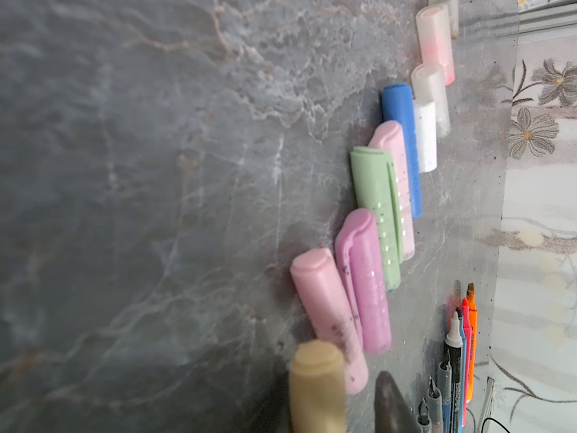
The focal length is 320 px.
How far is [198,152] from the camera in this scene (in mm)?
68

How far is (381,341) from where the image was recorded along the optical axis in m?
0.126

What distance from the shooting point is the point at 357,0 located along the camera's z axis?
105mm

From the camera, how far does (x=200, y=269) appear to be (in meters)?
0.071

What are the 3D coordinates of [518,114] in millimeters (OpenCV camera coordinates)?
(488, -203, 604)

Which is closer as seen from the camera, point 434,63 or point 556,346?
point 434,63

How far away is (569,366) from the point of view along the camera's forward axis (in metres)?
0.580

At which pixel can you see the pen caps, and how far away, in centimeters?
(362, 276), 11.2 centimeters

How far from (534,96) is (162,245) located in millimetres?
780

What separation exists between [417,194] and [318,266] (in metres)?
0.076

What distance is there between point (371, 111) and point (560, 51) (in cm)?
71.3

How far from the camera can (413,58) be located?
5.88 inches

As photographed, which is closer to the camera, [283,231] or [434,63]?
[283,231]

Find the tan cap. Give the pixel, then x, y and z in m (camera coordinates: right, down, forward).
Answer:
(317, 413), at (0.007, 0.041, 0.073)

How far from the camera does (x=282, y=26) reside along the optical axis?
3.18 inches

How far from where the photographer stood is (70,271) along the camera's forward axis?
0.177ft

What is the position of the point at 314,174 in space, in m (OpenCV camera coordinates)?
(0.009, -0.012, 0.098)

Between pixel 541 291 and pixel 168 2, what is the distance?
31.28 inches
